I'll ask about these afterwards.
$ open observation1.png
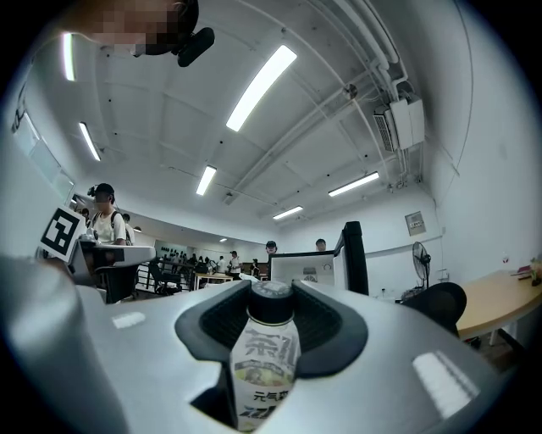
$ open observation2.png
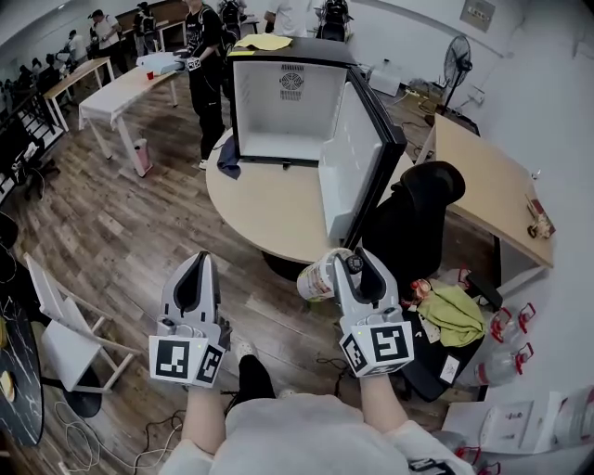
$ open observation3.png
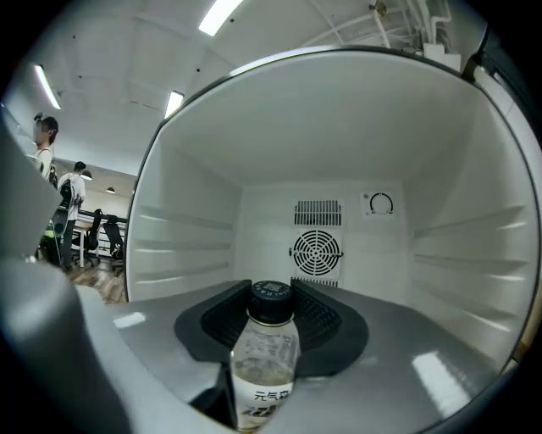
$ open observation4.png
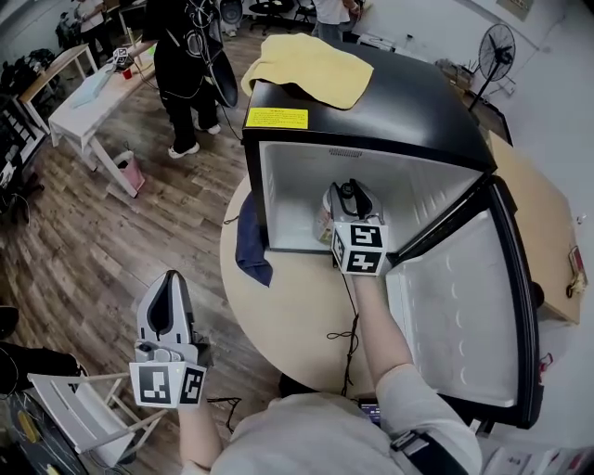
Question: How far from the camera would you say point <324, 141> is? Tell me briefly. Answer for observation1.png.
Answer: About 2.36 metres from the camera.

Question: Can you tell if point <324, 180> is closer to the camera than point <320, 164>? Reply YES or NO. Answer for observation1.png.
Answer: NO

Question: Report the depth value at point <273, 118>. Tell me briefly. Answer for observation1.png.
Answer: I'd say 2.04 metres.

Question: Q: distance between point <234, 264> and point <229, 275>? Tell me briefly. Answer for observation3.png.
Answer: approx 0.03 metres

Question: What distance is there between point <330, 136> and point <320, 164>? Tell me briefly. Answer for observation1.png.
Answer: My estimate is 0.77 metres.

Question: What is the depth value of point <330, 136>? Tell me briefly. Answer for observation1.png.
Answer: Close to 2.25 metres.

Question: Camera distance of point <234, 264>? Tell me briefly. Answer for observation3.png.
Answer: 0.27 metres from the camera.

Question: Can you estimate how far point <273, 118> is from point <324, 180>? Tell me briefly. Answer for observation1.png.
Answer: Somewhere around 2.22 metres.

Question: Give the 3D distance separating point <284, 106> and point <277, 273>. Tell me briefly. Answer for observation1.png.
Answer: Roughly 2.51 metres in a straight line.

